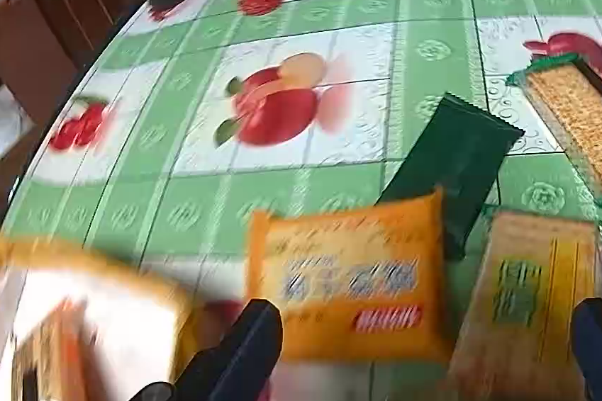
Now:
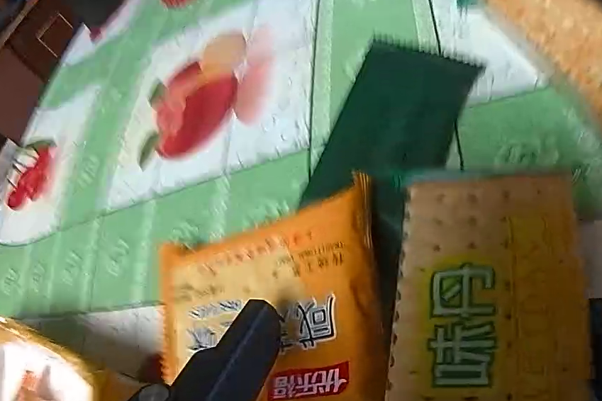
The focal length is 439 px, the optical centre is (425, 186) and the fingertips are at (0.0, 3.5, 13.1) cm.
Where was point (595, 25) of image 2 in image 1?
out of view
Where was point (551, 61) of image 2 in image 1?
[571, 137]
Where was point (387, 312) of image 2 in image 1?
[449, 281]
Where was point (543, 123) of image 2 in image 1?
[557, 176]
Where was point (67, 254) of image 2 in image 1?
[119, 204]
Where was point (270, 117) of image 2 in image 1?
[348, 131]
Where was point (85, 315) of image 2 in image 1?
[140, 260]
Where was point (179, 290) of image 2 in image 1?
[271, 246]
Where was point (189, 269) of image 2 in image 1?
[285, 230]
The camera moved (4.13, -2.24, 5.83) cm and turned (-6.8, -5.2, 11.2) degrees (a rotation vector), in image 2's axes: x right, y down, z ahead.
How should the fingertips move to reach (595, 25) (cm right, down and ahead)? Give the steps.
Same point in image 1: out of view, so can't triangulate
Depth by eye ≈ 14.3 cm
Right of the camera ≈ 6.2 cm
Down from the camera ≈ -5.8 cm
Offset = (right, down, depth) - fingertips = (6.2, -5.8, 14.3) - (0.0, 3.5, 13.1) = (6.2, -9.3, 1.2) cm
Would closing now pinch that exact spot? no
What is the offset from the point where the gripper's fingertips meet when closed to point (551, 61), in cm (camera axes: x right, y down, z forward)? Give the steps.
Same point in image 1: (571, 137)
Lens distortion: small
With the camera's turn undone = (571, 137) rotated by (6.8, 5.2, -11.2) degrees = (602, 47)
Parallax in x = 602 - 551 = 51 px
Pixels from centre = 602 - 425 = 177 px
Depth = (focal length · move right - pixels from centre · move ahead) / parallax = (439 · 4.13 - 177 · 5.83) / 51 = (1813.07 - 1031.91) / 51 = 781.16 / 51 = 15.3 cm
Right of the camera ≈ 4.6 cm
Down from the camera ≈ -4.6 cm
Offset = (right, down, depth) - fingertips = (4.6, -4.6, 15.3) - (0.0, 3.5, 13.1) = (4.6, -8.1, 2.2) cm
Would closing now pinch that exact spot? no
